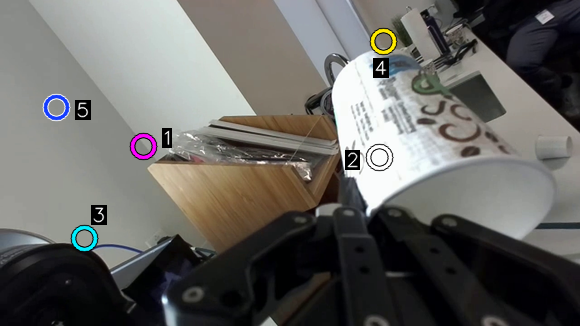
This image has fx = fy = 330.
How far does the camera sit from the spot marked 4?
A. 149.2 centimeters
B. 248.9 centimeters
B

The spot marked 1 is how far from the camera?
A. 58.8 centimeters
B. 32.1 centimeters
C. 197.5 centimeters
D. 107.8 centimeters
D

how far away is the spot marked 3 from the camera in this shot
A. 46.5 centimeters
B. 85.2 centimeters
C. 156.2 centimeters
B

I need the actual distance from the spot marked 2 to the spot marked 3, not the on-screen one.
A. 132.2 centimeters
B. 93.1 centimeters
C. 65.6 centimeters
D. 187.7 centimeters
B

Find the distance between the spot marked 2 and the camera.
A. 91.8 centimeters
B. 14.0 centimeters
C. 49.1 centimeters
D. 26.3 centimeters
B

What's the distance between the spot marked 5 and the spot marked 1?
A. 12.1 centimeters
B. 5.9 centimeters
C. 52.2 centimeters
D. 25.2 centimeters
D

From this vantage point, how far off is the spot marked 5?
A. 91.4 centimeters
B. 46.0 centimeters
A

